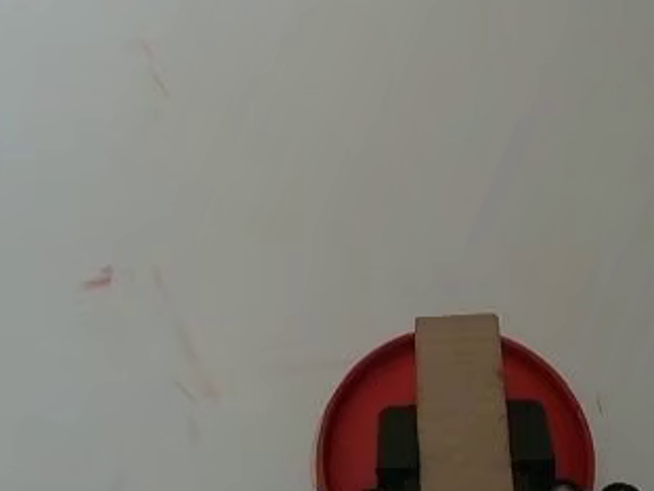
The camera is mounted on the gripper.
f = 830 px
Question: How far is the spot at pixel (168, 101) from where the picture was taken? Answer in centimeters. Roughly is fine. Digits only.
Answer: 27

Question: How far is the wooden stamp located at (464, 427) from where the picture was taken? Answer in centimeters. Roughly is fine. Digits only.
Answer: 16

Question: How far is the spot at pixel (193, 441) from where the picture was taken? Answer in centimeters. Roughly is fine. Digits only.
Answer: 21

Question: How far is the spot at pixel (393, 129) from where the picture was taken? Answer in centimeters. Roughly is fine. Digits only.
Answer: 27

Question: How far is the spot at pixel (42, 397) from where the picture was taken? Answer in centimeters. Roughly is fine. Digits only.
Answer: 22

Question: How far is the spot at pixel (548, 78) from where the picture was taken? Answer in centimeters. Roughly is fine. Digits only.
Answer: 28

